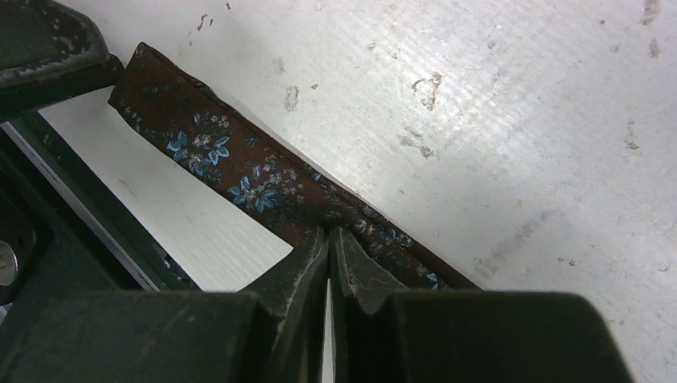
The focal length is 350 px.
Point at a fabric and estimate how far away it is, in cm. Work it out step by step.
Position in the image: (168, 105)
Opposite edges: (262, 224), (306, 164)
Span in the image = sqrt((306 - 262)^2 + (224 - 164)^2) = 74 px
Actual span ≈ 3.4 cm
Depth = focal length * actual span / span in the image = 350 * 3.4 / 74 = 16.1 cm
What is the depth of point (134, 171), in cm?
19.1
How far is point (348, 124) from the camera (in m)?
0.151
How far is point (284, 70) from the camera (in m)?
0.158
